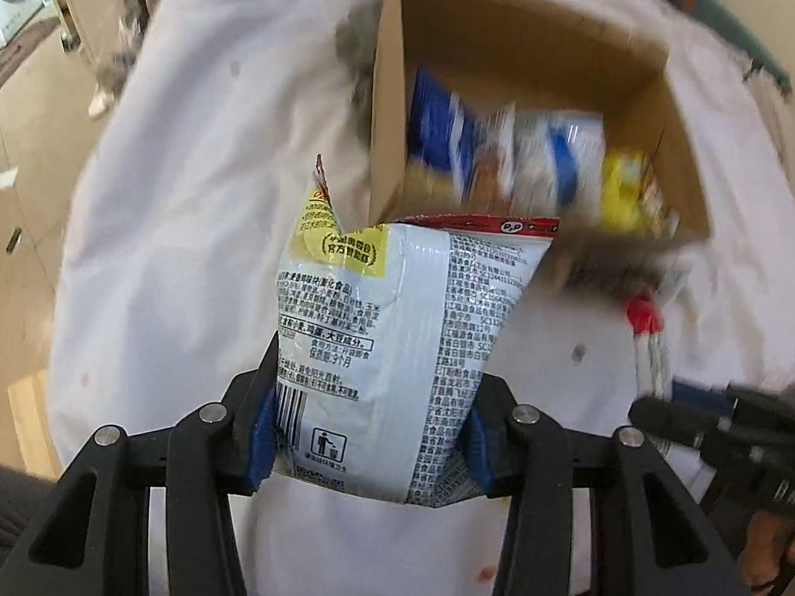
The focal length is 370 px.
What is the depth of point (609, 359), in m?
0.241
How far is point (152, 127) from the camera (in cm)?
27.4
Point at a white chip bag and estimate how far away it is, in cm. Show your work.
Pixel: (390, 315)
Opposite edges: (278, 312), (485, 364)
Size in pixels = sqrt((485 - 278)^2 + (364 - 312)^2) = 213 px
True size ≈ 5.4 cm
Depth = focal length * true size / size in pixels = 370 * 5.4 / 213 = 9.4 cm
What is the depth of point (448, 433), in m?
0.078
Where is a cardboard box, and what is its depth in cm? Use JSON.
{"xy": [491, 40], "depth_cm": 27.5}
